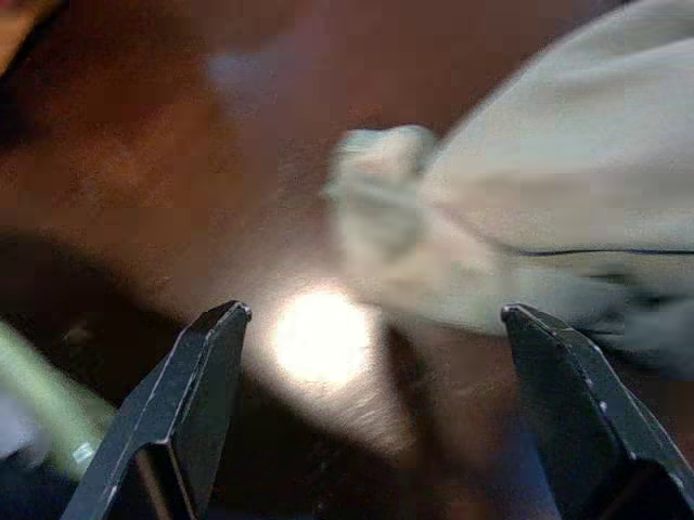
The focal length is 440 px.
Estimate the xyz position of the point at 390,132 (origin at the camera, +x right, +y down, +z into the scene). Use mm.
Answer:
(19, -59, 208)

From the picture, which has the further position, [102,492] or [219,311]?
[219,311]

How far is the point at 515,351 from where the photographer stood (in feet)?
0.34

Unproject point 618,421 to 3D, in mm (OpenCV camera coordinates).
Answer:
(42, 25, 68)

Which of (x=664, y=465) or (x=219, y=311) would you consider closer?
(x=664, y=465)

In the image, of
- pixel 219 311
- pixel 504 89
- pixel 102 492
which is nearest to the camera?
pixel 102 492

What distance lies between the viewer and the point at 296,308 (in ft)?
0.68

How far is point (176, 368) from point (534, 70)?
0.19 metres

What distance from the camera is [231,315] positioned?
98 mm

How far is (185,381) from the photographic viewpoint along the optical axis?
0.07m

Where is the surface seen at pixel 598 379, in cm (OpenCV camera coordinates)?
(4.2, 2.1, 7.5)

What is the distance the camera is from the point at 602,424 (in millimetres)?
69

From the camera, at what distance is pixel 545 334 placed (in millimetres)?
90

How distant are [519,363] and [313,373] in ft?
0.37

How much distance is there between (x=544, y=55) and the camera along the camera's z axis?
191 millimetres

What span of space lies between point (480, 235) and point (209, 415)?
0.445 ft

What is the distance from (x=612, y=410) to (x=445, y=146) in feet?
0.47

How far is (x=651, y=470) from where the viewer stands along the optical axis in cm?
6.3

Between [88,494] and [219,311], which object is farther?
[219,311]

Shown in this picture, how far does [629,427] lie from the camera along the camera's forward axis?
0.07m

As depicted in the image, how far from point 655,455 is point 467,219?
13.1 cm

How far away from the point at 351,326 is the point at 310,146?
9.1 cm

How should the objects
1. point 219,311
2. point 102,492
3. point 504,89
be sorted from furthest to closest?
point 504,89
point 219,311
point 102,492
